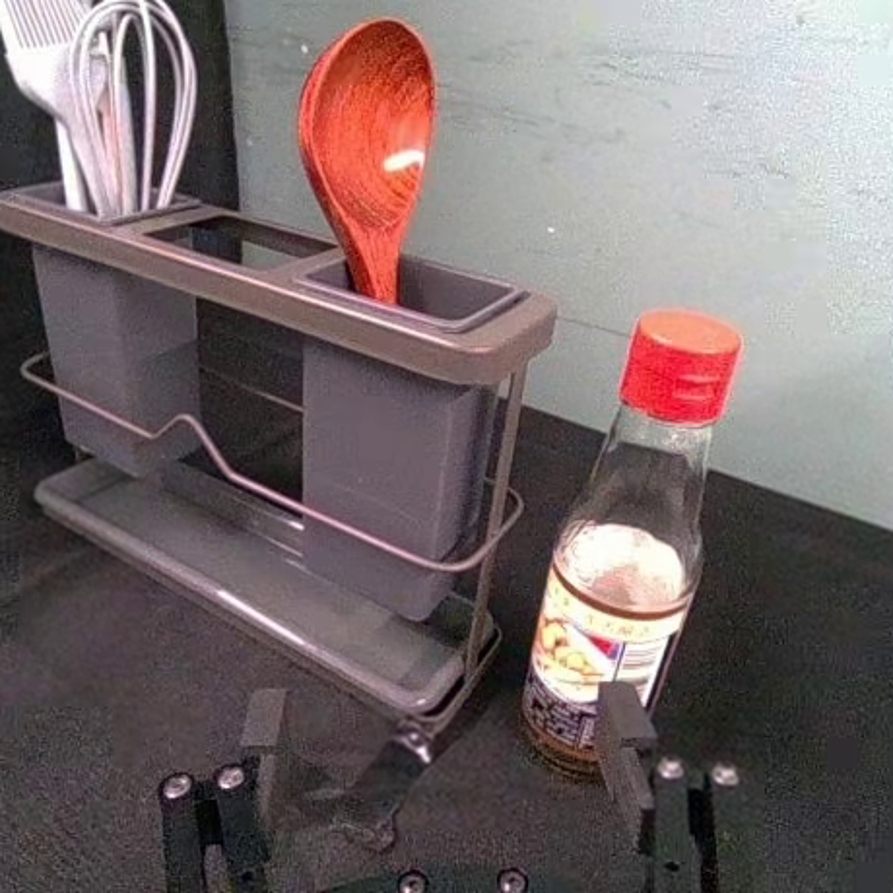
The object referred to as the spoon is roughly 7.1 cm long.
